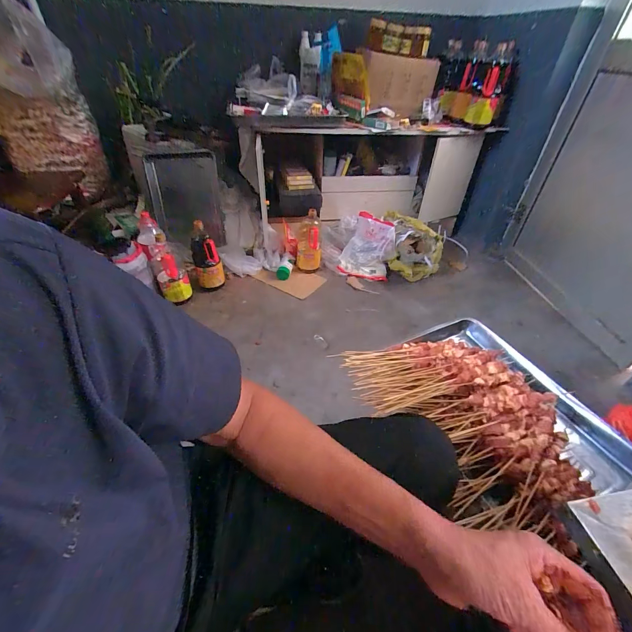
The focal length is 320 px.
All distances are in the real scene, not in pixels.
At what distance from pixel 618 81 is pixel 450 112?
1.734ft

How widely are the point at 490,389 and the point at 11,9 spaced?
5.959 feet

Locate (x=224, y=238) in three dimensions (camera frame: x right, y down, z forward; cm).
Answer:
(-42.3, -36.0, 145.8)

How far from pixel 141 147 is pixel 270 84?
62.1 centimetres

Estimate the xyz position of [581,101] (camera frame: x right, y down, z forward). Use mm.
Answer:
(988, -800, 1175)

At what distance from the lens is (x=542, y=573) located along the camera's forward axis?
0.243 metres

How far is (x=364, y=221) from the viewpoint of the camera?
1478 mm

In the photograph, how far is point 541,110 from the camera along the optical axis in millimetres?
1299

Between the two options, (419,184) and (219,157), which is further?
(419,184)

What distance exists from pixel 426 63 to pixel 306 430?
154.6cm

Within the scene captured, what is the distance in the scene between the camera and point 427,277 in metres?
1.448

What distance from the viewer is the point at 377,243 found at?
4.680 feet

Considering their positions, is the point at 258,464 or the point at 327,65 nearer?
the point at 258,464

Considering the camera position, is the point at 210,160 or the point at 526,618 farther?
the point at 210,160

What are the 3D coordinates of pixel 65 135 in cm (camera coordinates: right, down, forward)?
(-99.4, -71.6, 125.0)

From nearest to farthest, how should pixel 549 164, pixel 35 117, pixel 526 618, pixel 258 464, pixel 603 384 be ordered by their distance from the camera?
pixel 526 618, pixel 258 464, pixel 603 384, pixel 35 117, pixel 549 164

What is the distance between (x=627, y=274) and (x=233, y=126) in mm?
1556

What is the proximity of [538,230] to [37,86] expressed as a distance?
80.80 inches

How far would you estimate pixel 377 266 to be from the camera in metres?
1.443

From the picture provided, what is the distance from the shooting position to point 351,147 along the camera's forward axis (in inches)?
52.82

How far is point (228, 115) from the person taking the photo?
49.72 inches

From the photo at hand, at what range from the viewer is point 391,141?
1.325 metres

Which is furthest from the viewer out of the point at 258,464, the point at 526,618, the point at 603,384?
the point at 603,384
